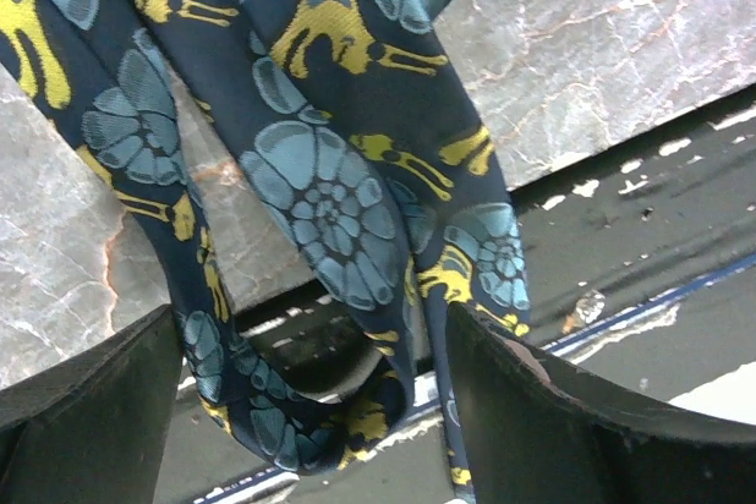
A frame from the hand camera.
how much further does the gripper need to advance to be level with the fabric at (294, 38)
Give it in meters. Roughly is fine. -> In the pointing direction, the distance still to close between the jaws and the fabric at (294, 38) is 0.04 meters.
